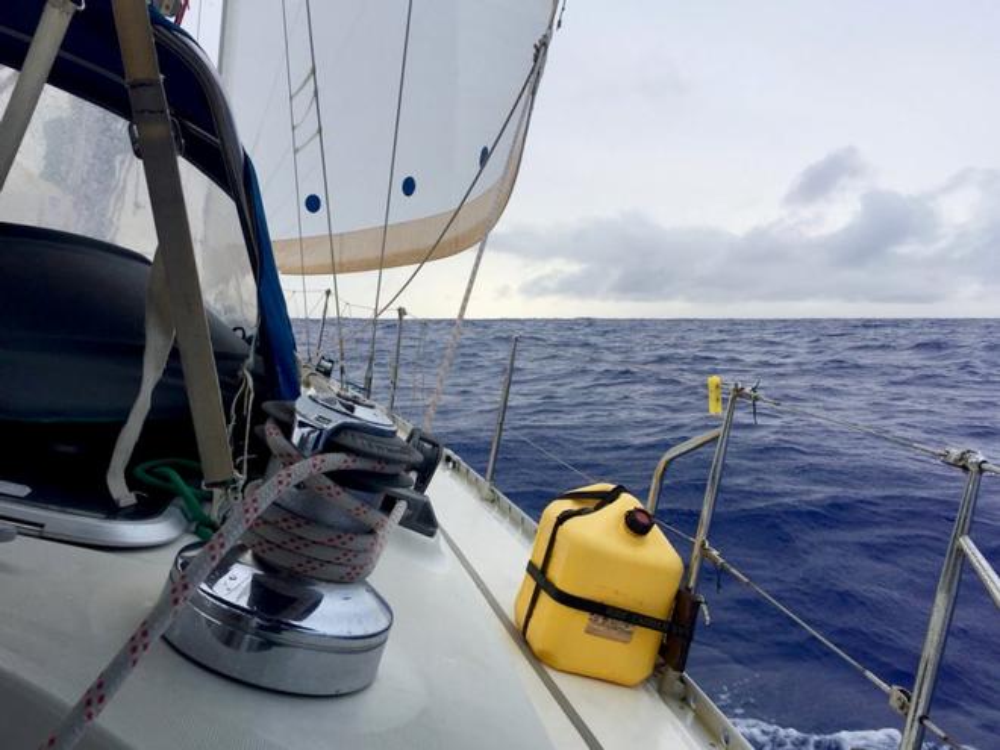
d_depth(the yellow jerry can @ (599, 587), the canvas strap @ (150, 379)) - 59 cm.
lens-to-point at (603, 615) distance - 154 cm.
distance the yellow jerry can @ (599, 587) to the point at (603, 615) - 5 cm.
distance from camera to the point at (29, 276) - 122 cm.
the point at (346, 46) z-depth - 201 cm.
